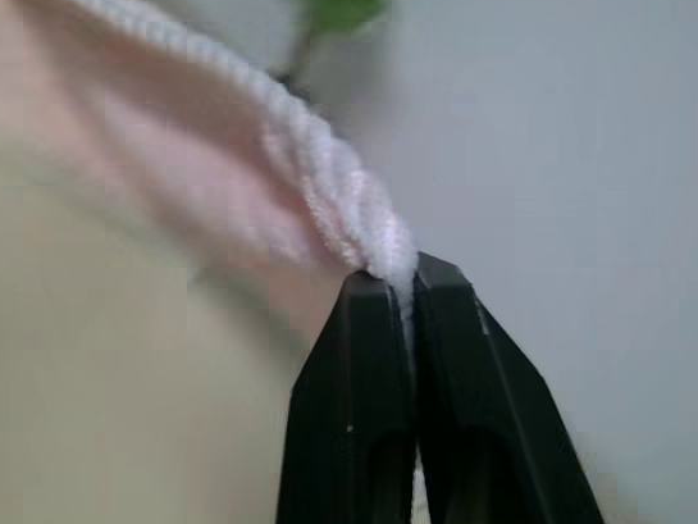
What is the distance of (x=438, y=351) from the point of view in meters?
0.068

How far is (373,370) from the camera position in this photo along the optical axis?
64mm

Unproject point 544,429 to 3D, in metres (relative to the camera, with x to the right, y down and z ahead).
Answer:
(0.024, 0.021, 0.062)

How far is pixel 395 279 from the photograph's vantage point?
81mm

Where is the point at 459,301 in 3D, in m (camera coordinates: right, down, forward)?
(0.016, 0.006, 0.074)

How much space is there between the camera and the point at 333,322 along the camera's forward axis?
7.3cm

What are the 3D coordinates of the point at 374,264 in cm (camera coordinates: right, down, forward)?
(0.4, 0.0, 8.2)

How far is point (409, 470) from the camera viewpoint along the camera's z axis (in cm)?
6.4

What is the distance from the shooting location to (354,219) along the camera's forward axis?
86mm

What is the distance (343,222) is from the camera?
86mm

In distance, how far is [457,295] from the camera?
0.075 m

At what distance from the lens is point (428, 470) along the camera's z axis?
0.233 feet
